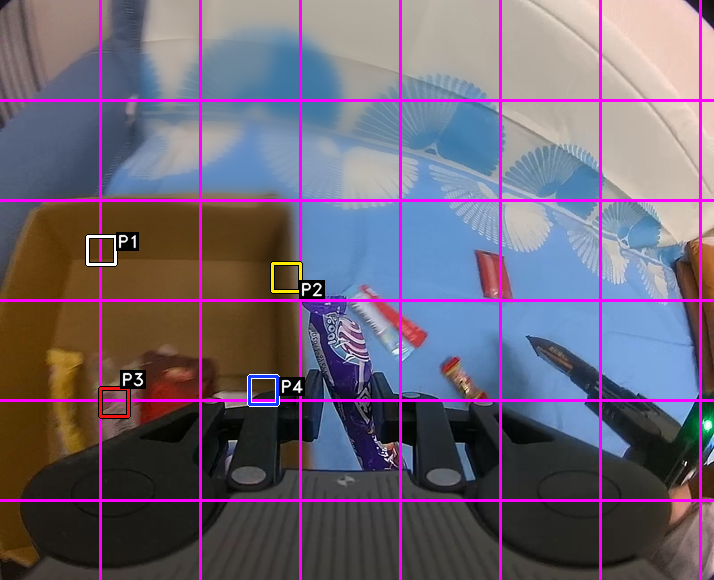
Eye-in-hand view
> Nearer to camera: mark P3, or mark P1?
mark P3
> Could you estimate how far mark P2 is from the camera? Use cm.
about 28.1 centimeters
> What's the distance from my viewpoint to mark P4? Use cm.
about 30.3 centimeters
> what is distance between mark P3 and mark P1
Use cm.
about 17.0 centimeters
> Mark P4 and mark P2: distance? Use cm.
about 11.2 centimeters
